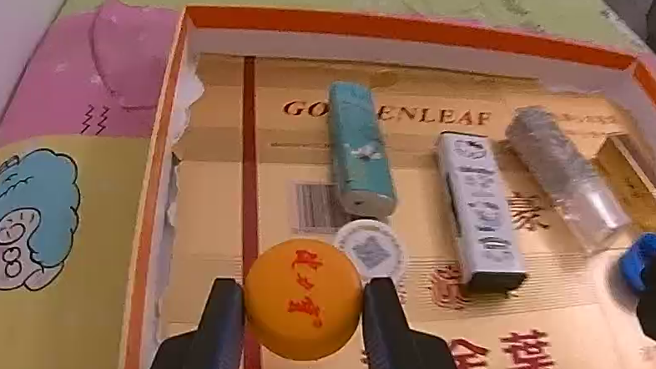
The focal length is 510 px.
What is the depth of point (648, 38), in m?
1.546
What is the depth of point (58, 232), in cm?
18.7
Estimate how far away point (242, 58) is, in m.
0.279
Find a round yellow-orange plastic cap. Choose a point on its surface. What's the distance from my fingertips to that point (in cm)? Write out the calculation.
Where the fingertips would meet: at (303, 294), depth ≈ 13.1 cm
Round yellow-orange plastic cap: at (304, 291), depth ≈ 12.1 cm
Forward = object depth - fingertip depth = 12.1 - 13.1 = -1.0 cm
Right of the fingertips ≈ 0.0 cm
Down from the fingertips ≈ -0.3 cm
Straight-line distance = √(forward² + right² + down²) = √((-1.0)² + 0.0² + (-0.3)²) = 1.0 cm
